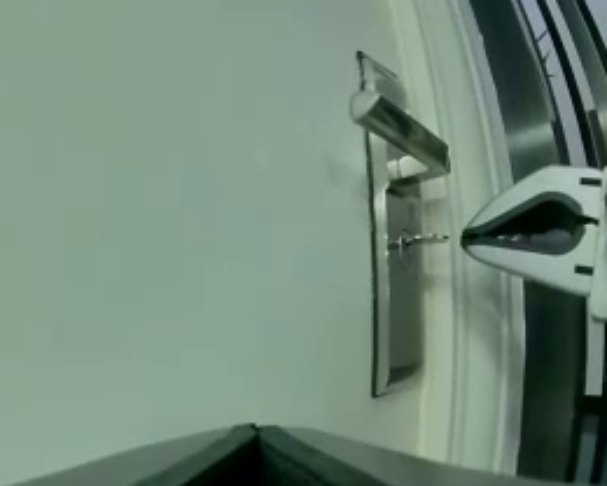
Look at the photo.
- Which is nearer to the camera, would you say: the spot at [255, 146] or the spot at [430, 24]?
- Between the spot at [255, 146] and the spot at [430, 24], the one that comes first in depth is the spot at [255, 146].
- Is the spot at [269, 174] or the spot at [477, 99] the nearer one?
- Between the spot at [269, 174] and the spot at [477, 99], the lens is nearest to the spot at [269, 174].
- what is distance of the spot at [239, 139] to the camera
- The depth at the spot at [239, 139] is 9.0 in.
- Looking at this photo, what's the depth of the spot at [486, 157]?
- The depth at the spot at [486, 157] is 16.4 in.
